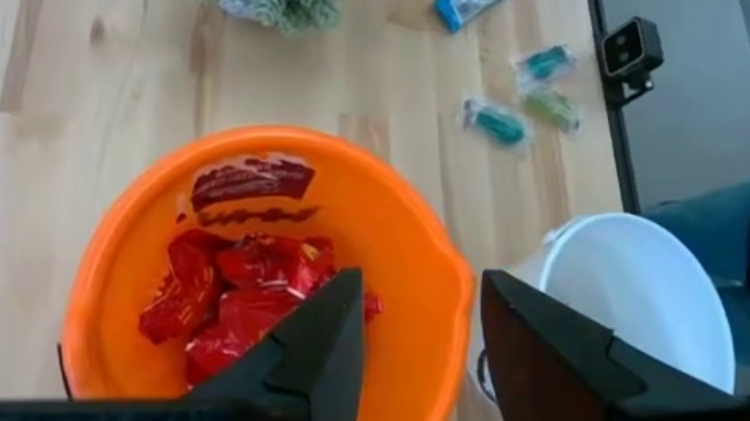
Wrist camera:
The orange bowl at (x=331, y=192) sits 17.3 centimetres from the gripper's fingertips.
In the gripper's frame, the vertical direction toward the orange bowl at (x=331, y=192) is down.
